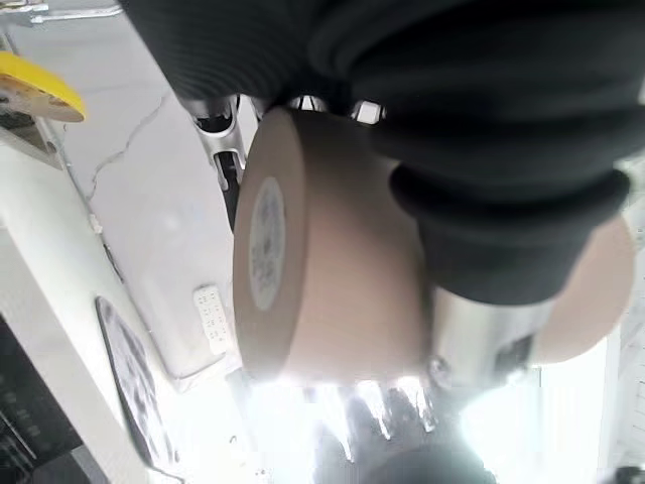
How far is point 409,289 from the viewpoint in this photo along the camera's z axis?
8.1 centimetres

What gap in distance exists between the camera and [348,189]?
0.077m

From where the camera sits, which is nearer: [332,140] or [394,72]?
[394,72]

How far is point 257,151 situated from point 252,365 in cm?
6.8

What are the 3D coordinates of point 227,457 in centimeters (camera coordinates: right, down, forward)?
(-26.9, 51.4, 82.6)

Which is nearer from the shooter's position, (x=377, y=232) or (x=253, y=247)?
(x=377, y=232)

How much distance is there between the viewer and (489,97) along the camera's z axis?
49 mm

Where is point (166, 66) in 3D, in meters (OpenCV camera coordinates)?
(-0.039, -0.047, 0.076)

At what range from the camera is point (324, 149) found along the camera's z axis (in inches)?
3.10

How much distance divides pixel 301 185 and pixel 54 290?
40.0cm

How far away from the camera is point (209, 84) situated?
0.260 ft

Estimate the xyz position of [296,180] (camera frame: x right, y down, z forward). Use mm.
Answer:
(-8, -20, 77)

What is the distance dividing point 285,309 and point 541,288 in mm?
58

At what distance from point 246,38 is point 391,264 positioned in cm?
5.8

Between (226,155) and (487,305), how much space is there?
0.108 m

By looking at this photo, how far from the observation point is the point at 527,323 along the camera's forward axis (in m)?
0.074

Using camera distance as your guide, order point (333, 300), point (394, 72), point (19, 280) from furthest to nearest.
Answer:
1. point (19, 280)
2. point (333, 300)
3. point (394, 72)

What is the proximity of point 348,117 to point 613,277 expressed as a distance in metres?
0.095

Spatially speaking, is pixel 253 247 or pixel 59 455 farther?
pixel 59 455

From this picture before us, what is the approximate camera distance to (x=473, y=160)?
0.173 feet

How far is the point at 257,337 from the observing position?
9.7cm

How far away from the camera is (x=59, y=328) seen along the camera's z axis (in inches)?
12.96

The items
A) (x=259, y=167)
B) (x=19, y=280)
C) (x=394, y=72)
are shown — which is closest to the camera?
(x=394, y=72)
